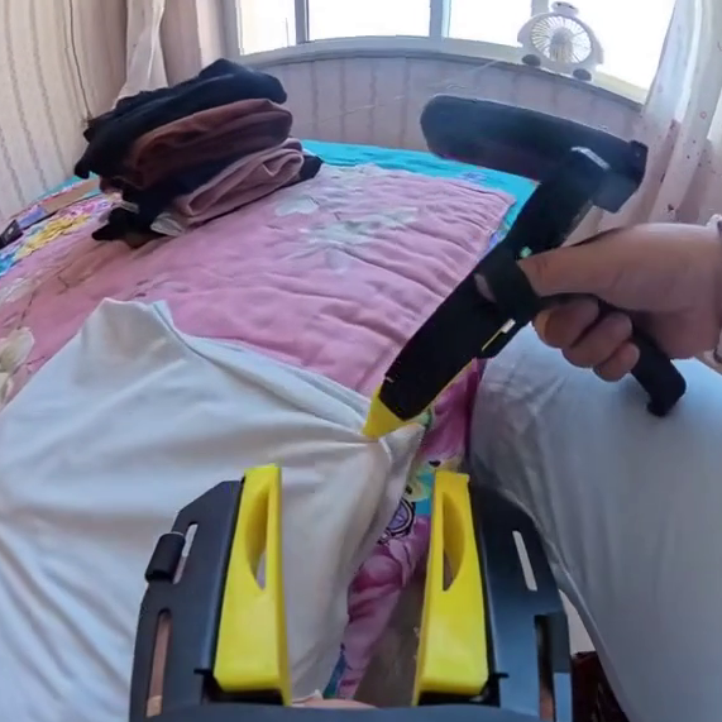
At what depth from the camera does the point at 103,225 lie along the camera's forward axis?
64.6 cm

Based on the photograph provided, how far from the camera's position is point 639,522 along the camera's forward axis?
0.503 feet

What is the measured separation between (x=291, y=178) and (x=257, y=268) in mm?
374

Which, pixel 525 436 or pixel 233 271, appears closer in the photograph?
pixel 525 436

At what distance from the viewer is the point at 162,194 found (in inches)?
20.66

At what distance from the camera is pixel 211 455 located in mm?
221

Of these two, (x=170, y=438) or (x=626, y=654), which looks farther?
(x=170, y=438)

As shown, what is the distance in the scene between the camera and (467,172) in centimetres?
80.9

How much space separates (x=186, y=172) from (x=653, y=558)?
721mm

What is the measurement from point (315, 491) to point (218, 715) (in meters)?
0.18

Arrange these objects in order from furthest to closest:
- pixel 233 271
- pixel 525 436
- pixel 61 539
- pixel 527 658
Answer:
pixel 233 271 > pixel 525 436 > pixel 61 539 > pixel 527 658

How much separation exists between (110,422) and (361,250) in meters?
0.33

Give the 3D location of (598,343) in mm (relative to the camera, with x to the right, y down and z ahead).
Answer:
(113, -15, 152)

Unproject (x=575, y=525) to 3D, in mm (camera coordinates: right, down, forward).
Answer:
(144, 99, 192)

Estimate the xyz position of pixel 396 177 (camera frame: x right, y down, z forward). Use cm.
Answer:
(7.3, -39.8, 73.7)

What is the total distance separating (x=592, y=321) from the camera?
5.95 inches

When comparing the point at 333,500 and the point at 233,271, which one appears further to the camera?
the point at 233,271

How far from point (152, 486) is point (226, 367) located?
4.47 inches

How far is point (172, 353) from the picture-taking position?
298mm

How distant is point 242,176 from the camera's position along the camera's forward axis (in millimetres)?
575

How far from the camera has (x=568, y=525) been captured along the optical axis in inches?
7.77

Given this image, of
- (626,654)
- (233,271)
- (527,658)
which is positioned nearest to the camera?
(527,658)

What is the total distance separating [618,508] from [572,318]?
0.12 meters
